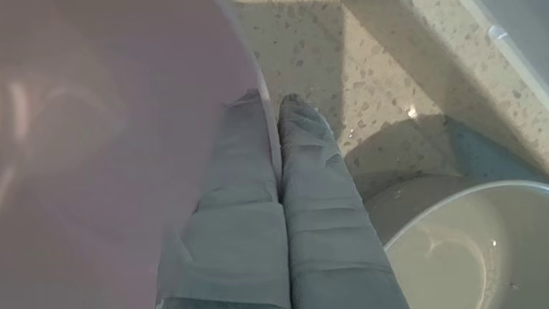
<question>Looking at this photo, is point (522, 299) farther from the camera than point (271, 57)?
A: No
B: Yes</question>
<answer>B</answer>
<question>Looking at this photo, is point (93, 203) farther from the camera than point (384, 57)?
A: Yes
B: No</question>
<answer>B</answer>
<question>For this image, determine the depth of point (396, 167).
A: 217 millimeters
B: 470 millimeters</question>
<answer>A</answer>
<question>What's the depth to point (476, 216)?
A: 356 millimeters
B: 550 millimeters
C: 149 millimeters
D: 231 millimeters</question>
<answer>D</answer>
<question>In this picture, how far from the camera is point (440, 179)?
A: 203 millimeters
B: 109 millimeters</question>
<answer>A</answer>
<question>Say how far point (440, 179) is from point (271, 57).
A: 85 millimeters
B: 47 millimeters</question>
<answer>A</answer>
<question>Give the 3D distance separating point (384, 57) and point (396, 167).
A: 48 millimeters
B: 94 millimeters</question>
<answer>A</answer>
